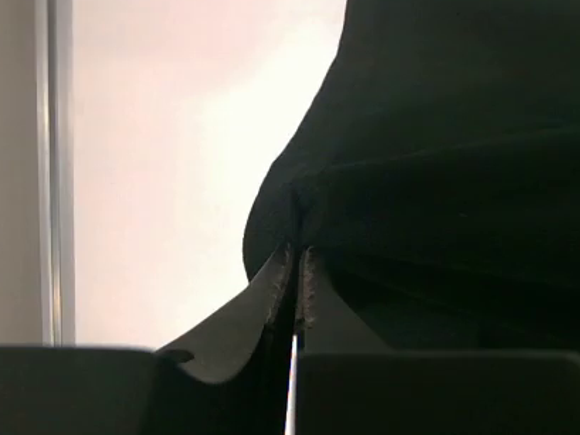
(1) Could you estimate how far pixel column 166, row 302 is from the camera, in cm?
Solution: It's about 36.9 centimetres away.
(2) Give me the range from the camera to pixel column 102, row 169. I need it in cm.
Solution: The depth is 37.4 centimetres.
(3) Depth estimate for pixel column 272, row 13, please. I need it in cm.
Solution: Around 31.5 centimetres.
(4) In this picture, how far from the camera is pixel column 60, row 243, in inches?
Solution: Depth: 16.1 inches.
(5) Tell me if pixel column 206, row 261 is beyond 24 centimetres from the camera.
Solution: Yes
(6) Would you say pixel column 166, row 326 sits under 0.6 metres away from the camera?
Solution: Yes
